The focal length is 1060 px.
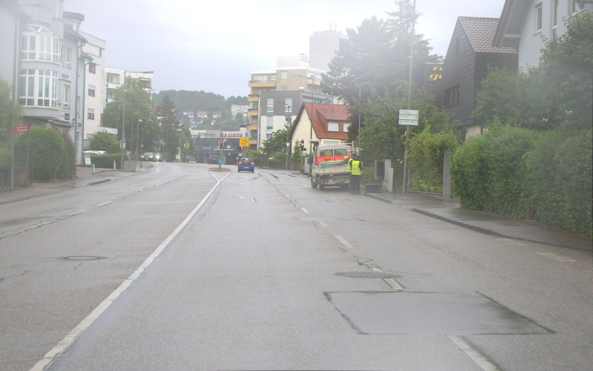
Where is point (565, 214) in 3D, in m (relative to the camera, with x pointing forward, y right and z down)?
(23.20, 5.93, 0.71)

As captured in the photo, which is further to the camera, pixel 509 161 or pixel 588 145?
pixel 509 161

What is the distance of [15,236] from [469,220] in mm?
10542

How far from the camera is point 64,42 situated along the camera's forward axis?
7023 cm

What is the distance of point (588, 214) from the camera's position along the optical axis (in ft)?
70.9

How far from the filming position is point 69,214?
27557mm

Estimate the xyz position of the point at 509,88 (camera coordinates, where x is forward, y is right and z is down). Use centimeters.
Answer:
(3068, 623, -267)

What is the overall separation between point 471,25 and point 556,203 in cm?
3484

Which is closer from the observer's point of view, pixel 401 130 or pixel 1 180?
pixel 1 180

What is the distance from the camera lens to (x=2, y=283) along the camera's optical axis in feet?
42.8

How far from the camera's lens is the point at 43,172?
2222 inches

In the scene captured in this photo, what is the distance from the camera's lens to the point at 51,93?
69418mm

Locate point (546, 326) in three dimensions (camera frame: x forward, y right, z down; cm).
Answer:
(1007, 240, 137)

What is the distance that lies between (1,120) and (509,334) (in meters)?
57.2

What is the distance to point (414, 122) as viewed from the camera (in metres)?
44.6

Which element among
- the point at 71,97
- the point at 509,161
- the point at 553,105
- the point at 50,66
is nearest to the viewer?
the point at 509,161

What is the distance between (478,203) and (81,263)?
1797cm

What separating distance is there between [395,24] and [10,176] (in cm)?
3254

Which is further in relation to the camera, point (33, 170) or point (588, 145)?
point (33, 170)

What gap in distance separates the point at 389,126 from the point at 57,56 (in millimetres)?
28374

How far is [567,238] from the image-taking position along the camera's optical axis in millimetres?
21040

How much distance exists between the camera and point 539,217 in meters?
25.9

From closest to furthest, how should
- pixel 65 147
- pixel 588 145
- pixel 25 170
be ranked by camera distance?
pixel 588 145 → pixel 25 170 → pixel 65 147
